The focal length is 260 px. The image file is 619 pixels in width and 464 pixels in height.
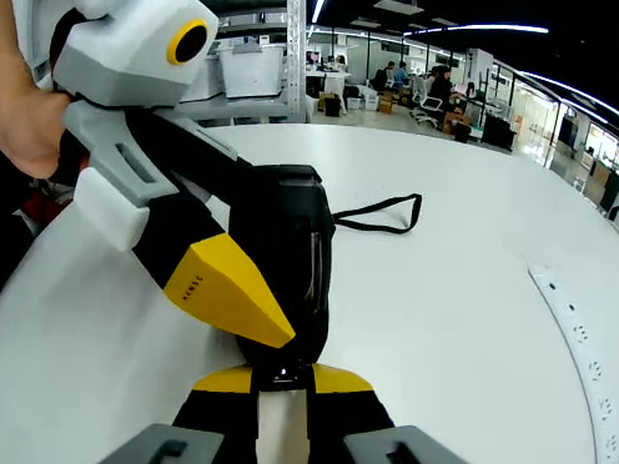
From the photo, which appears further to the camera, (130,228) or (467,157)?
(467,157)

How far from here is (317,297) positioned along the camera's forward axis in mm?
108

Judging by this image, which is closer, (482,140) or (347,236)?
(347,236)

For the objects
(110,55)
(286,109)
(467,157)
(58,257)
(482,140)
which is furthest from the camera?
(482,140)

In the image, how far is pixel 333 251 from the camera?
21.0cm

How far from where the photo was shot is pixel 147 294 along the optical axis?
16.0 centimetres

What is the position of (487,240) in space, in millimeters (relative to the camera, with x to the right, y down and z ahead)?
(190, 7, 235)

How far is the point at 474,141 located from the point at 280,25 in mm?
3483

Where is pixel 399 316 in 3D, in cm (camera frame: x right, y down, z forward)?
(6.0, 5.5, 16.0)

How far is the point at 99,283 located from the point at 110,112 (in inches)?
5.83

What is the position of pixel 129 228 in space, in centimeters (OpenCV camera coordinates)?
(-5.9, -0.1, 7.2)

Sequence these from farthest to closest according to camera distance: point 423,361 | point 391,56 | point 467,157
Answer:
point 391,56, point 467,157, point 423,361

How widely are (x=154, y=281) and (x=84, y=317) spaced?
0.216 feet

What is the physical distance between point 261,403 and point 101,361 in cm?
10.5

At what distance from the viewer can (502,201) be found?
1.035ft

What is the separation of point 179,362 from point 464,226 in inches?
11.31

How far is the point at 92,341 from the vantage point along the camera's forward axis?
0.120 m

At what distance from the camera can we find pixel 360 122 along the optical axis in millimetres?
3551

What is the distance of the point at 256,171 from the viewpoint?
132 mm

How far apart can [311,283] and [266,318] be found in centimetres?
2.6

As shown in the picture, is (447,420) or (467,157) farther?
(467,157)

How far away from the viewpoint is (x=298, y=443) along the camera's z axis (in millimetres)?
95

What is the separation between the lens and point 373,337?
147 mm
